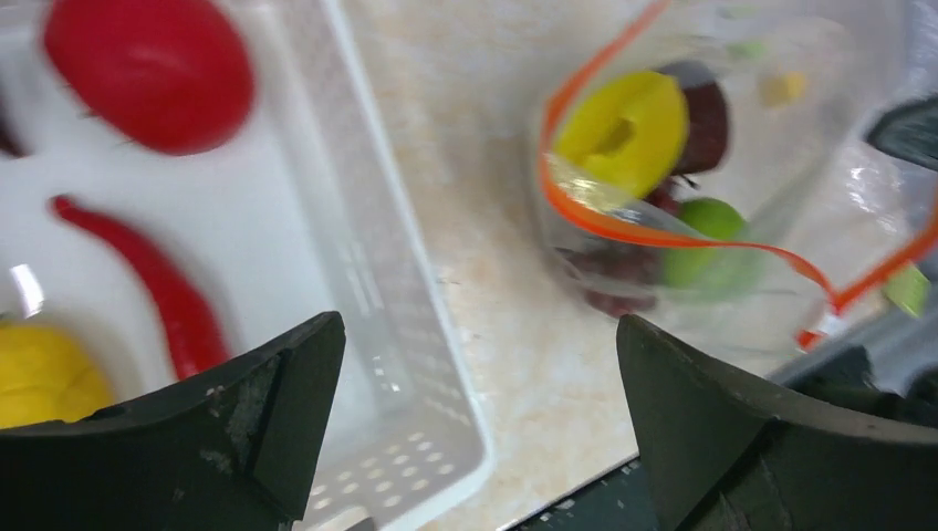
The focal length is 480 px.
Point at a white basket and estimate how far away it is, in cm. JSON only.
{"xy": [294, 190], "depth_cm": 27.7}
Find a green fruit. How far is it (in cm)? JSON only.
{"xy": [708, 215], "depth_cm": 33.6}
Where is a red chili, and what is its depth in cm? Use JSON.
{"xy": [190, 323], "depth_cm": 23.2}
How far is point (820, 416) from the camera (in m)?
0.073
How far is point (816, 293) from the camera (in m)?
0.213
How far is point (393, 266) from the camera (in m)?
0.252
